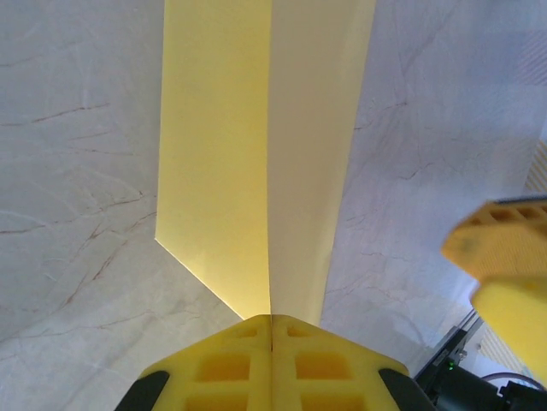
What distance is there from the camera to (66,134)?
0.258 feet

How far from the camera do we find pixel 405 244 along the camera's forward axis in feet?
0.812

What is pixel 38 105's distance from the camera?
7.3 centimetres

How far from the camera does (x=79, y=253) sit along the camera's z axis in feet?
0.289

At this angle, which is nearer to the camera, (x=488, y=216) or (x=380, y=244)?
(x=488, y=216)

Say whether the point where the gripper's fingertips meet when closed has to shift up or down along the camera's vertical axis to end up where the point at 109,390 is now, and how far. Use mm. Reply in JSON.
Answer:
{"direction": "down", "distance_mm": 23}

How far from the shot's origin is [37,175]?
0.253ft

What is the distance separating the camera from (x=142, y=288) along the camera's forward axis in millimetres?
104

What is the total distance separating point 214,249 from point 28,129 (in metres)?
0.065

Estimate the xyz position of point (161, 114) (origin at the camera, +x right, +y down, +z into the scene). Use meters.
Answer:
(-0.030, -0.026, 0.093)

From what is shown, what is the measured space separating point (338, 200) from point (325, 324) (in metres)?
0.077

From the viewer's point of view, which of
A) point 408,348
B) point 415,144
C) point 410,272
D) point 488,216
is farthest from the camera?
point 408,348

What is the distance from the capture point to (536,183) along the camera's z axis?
591mm

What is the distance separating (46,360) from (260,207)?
3.16 inches

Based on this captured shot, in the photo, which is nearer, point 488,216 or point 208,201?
point 208,201

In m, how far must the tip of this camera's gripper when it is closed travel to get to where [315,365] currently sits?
0.023

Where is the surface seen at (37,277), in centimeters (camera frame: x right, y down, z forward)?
(-5.8, 1.8, 8.3)

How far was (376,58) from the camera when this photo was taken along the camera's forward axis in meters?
0.158

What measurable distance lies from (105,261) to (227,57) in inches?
2.73

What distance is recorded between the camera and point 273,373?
62 mm

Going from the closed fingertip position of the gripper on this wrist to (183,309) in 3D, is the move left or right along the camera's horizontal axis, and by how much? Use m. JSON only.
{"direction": "left", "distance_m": 0.031}

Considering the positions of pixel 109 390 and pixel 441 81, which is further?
pixel 441 81

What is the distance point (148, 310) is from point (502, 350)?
0.786 m

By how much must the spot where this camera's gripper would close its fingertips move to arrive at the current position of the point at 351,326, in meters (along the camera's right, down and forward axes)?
(0.054, 0.044, 0.130)

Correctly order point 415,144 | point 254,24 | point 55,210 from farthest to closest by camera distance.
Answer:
point 415,144, point 254,24, point 55,210

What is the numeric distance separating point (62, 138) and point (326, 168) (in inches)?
4.10

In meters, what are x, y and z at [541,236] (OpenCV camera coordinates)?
(0.124, 0.014, 0.151)
